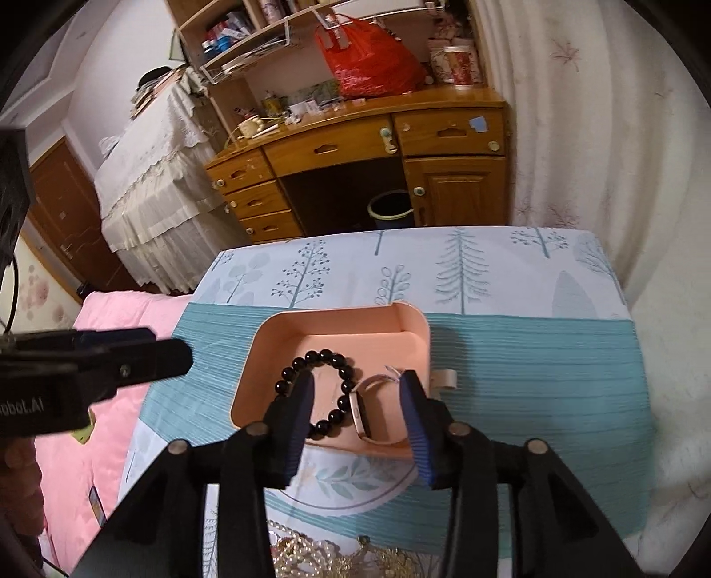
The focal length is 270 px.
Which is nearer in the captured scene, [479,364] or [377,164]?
[479,364]

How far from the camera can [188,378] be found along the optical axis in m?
0.323

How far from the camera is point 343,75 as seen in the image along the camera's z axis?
27.24 inches

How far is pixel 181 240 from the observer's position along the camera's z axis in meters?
1.247

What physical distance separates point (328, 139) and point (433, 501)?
93.5 centimetres

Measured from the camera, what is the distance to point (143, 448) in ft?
0.882

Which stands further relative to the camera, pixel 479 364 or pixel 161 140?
pixel 161 140

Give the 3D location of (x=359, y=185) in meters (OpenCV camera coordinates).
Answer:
(0.017, -0.629, 1.316)

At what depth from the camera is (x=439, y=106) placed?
23.10 inches

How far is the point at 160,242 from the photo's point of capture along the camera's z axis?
50.50 inches

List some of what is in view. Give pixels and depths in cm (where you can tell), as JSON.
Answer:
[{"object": "pale-strapped watch", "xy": [362, 414], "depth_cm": 21.7}, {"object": "black bead bracelet", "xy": [338, 358]}, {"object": "peach tray", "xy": [413, 329], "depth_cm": 25.7}]

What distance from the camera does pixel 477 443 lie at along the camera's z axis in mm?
69

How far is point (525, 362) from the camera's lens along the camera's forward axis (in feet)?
0.697

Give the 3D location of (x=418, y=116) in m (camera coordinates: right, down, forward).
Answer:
(0.180, -0.548, 0.630)

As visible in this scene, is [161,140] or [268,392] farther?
[161,140]

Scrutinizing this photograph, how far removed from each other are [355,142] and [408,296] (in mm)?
693

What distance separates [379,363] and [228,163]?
1066 millimetres

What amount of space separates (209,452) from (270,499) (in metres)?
0.192
